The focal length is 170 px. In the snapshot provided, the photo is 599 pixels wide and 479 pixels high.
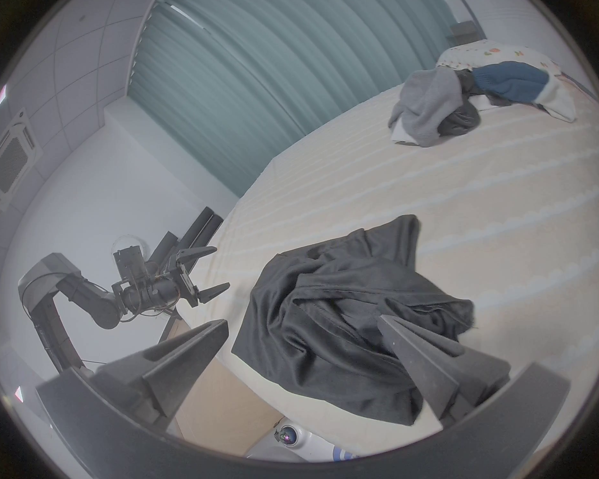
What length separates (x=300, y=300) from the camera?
8.18 inches

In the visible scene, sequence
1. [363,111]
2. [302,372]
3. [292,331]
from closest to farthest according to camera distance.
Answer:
[302,372]
[292,331]
[363,111]

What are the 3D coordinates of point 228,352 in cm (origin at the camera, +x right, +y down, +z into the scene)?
(-14.4, 22.9, 28.2)

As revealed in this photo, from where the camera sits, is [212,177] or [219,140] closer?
[219,140]

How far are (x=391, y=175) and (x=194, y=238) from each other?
95.92 inches

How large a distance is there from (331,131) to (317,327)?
0.952 meters

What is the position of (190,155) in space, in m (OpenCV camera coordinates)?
(-1.643, -1.267, 2.071)

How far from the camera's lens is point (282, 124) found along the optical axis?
1424 mm

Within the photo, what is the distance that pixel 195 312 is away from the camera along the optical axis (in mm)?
487

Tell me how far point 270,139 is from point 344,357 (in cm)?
190.7

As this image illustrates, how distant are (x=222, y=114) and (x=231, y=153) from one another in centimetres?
50.7

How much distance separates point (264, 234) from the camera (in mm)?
499

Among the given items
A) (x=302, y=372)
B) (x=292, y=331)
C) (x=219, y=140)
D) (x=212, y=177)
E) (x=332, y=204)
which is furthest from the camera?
(x=212, y=177)

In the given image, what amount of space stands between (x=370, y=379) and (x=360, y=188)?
32.1cm

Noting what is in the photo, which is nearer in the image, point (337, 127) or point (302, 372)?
point (302, 372)

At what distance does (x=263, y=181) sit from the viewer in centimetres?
103.2

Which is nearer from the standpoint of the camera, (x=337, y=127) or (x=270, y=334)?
(x=270, y=334)

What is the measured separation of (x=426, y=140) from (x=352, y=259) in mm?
285

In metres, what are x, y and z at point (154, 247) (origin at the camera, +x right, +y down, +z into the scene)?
(-1.972, 0.109, 1.819)

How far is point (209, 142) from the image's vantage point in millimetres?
1814

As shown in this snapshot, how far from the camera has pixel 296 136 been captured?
1.495m

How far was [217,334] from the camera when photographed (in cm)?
7.8

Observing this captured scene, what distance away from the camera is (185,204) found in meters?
2.172
